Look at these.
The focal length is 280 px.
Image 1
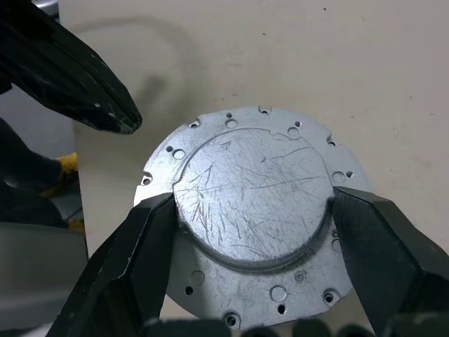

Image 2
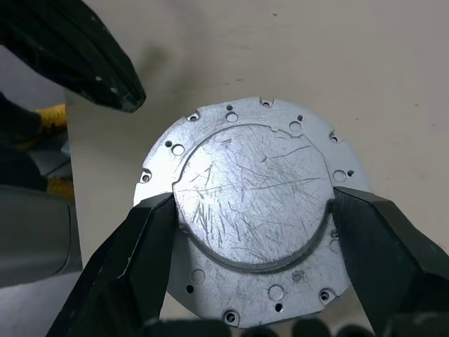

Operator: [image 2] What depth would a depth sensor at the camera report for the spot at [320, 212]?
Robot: Approximately 9.5 centimeters.
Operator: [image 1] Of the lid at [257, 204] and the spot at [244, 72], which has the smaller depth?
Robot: The lid at [257, 204] is nearer the lens.
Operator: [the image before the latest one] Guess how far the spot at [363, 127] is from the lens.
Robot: It's about 16.7 centimeters away.
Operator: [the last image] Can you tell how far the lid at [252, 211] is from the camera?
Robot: Close to 9.5 centimeters.
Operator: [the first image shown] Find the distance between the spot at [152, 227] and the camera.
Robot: Looks like 7.4 centimeters.
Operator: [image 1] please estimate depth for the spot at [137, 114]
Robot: Looks like 14.8 centimeters.
